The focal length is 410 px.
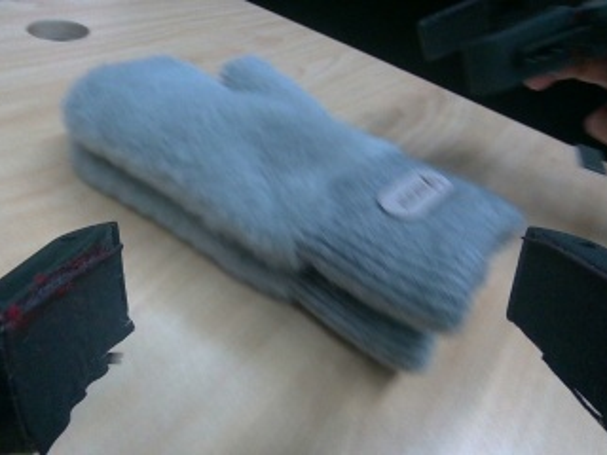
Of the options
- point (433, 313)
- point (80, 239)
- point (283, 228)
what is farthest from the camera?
point (283, 228)

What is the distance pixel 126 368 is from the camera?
0.488 feet

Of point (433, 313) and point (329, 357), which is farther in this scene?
point (329, 357)

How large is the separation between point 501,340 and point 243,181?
0.14 m

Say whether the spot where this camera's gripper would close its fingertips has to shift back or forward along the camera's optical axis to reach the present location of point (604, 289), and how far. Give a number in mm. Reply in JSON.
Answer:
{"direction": "back", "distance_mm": 41}

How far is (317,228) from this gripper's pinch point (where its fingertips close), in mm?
40

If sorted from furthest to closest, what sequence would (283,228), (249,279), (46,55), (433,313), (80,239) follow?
1. (46,55)
2. (249,279)
3. (283,228)
4. (433,313)
5. (80,239)

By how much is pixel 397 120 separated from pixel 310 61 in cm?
12.0

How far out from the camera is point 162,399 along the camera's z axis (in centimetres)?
14.4

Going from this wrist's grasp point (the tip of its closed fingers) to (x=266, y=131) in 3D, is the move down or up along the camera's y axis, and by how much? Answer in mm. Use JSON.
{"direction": "up", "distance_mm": 49}

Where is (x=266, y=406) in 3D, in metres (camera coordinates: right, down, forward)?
(-0.014, 0.066, 0.151)

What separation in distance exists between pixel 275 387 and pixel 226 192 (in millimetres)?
79

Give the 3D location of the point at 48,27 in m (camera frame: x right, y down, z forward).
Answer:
(-0.228, -0.179, 0.352)

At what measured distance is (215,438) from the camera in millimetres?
139

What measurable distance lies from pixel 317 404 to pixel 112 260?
0.11 meters

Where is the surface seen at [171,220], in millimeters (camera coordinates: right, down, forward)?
(-64, -3, 197)

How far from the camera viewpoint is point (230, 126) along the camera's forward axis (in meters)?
0.18

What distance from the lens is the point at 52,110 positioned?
0.851ft

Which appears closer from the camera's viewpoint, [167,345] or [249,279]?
[167,345]

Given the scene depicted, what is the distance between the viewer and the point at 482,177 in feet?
1.02

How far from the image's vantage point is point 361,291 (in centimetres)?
14.8

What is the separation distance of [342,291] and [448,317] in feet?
0.15

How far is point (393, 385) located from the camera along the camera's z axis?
16.9cm

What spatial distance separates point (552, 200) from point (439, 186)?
19.4cm

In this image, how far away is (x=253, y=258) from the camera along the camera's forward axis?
0.18 m

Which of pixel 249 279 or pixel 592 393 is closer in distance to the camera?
pixel 592 393

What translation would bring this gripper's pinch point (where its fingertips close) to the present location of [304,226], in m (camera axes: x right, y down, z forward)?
(-0.003, -0.008, 0.042)
